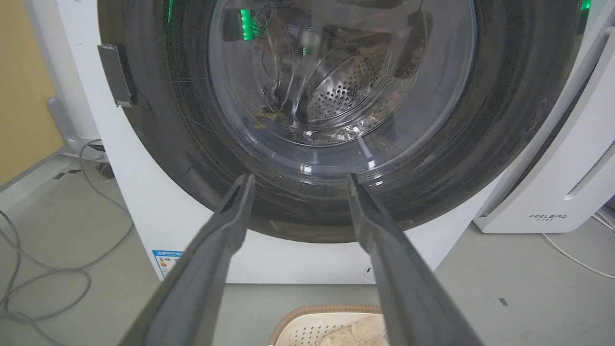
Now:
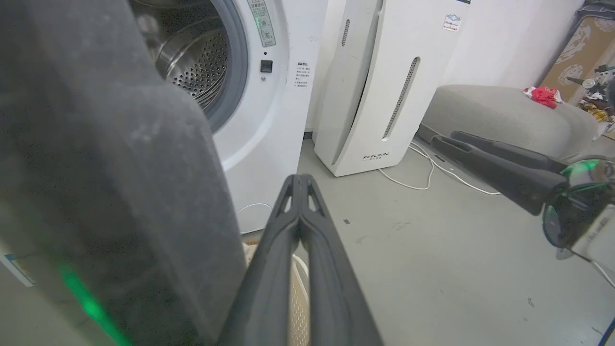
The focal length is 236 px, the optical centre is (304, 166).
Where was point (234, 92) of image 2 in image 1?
[426, 124]
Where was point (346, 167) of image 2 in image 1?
[501, 224]
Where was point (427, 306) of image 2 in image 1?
out of view
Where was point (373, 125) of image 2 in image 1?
[558, 178]
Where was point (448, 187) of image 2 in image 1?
out of view
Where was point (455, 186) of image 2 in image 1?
out of view
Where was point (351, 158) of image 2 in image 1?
[512, 214]
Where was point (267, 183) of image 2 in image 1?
[425, 238]
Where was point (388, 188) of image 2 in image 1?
[560, 265]
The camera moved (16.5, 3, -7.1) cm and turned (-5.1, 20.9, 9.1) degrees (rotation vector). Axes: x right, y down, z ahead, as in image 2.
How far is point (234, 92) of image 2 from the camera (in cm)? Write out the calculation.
Match in image 1: (426, 124)
Lens distortion: small
Without the rotation = (426, 124) rotated by (5.1, -20.9, -9.1) degrees = (324, 96)
Disparity in x = 324 - 234 = 90 px
Pixels from centre = 324 - 304 = 20 px
Depth = (focal length * move right - pixels from centre * move ahead) / disparity = (236 * 16.5 - 20 * (-7.1)) / 90 = (3894 - (-142)) / 90 = 4036 / 90 = 44.8 cm
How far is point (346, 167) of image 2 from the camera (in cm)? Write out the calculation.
Match in image 1: (501, 224)
Lens distortion: too large to triangulate
Depth by eye ~ 96.9 cm
